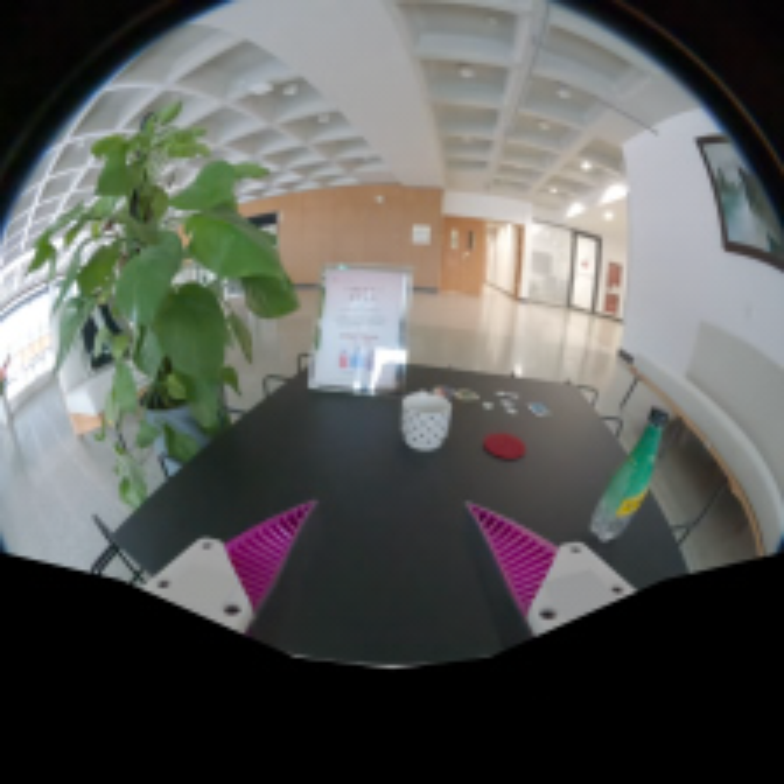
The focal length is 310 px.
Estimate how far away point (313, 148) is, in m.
3.922
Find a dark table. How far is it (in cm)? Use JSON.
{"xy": [351, 526], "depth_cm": 37.9}
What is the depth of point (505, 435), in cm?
61.1
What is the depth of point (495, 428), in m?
0.643
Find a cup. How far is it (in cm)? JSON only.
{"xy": [425, 421], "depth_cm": 52.8}
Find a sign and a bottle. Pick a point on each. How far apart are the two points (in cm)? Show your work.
Sign: at (362, 327), depth ≈ 76.2 cm
Bottle: at (631, 477), depth ≈ 29.0 cm
Difference in the image plane ≈ 47.2 cm
Depth difference = 76.2 − 29.0 = 47.2 cm
Straight-line distance = √(difference in the image plane² + depth difference²) = √(47.2² + 47.2²) = 66.8 cm
